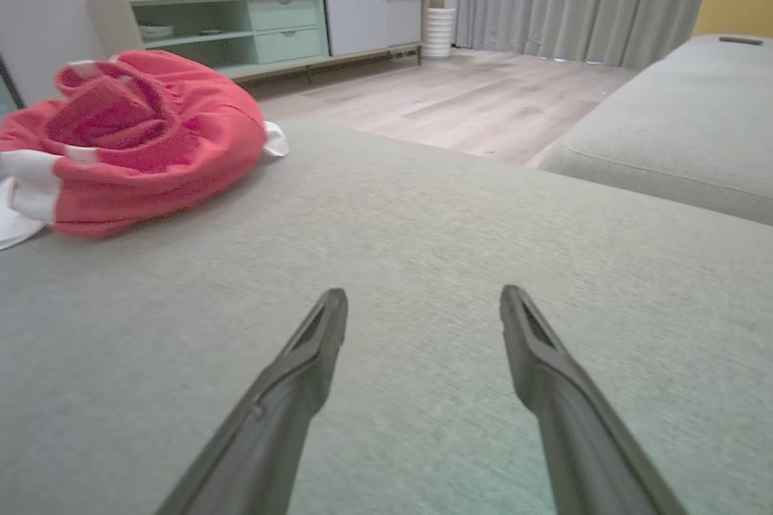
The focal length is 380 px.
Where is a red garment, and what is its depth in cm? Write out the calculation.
Pixel: (125, 152)
Opposite edges: (12, 176), (249, 94)
Size in the image = sqrt((249 - 12)^2 + (176 - 94)^2) = 251 px
Physical size: about 17.9 cm
Depth = focal length * physical size / size in the image = 380 * 17.9 / 251 = 27.1 cm
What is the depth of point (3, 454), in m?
0.159
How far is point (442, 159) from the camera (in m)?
0.393
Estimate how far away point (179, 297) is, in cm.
22.0
